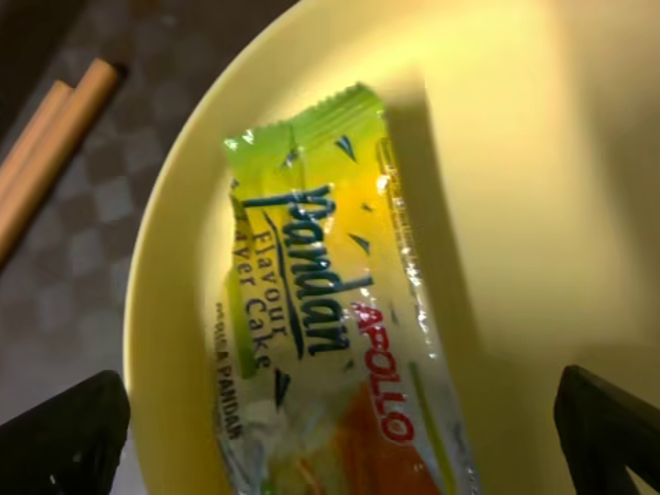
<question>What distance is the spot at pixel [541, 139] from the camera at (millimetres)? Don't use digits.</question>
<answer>One hundred eighteen millimetres</answer>
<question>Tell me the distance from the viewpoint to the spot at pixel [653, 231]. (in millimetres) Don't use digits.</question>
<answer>One hundred twelve millimetres</answer>
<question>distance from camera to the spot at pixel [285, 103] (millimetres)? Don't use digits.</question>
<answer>One hundred twenty-three millimetres</answer>
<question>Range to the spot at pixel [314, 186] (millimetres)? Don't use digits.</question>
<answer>One hundred twelve millimetres</answer>
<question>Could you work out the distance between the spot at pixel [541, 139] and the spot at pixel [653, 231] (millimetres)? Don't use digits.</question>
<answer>Thirty-six millimetres</answer>
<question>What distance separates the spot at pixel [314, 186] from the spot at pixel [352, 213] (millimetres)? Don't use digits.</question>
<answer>Twelve millimetres</answer>
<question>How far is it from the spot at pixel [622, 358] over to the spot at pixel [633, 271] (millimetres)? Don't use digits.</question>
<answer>Twenty-two millimetres</answer>
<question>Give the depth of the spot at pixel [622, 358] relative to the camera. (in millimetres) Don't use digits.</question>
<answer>One hundred eight millimetres</answer>
